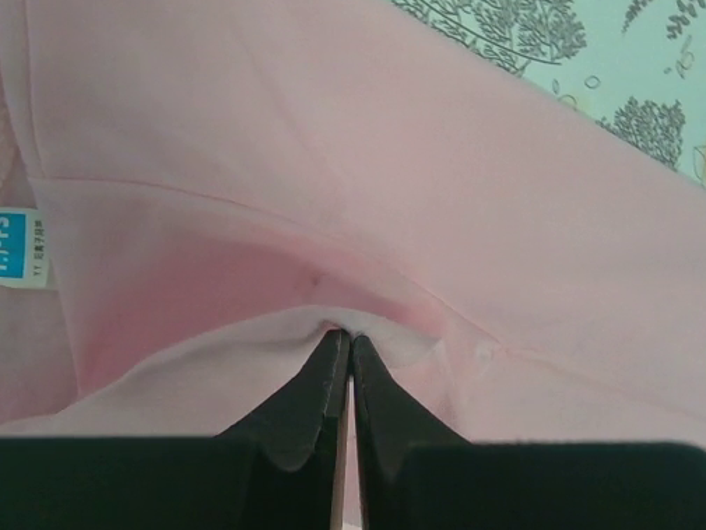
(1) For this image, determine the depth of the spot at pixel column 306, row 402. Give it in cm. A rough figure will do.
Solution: 9 cm
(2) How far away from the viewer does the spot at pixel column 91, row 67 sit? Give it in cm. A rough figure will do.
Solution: 16 cm
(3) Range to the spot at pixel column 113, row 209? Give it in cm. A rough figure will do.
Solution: 17 cm
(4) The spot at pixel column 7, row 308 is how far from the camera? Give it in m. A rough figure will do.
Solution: 0.17 m
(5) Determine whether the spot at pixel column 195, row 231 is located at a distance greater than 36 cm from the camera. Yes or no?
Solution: no
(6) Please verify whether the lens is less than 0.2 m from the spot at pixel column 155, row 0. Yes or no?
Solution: yes
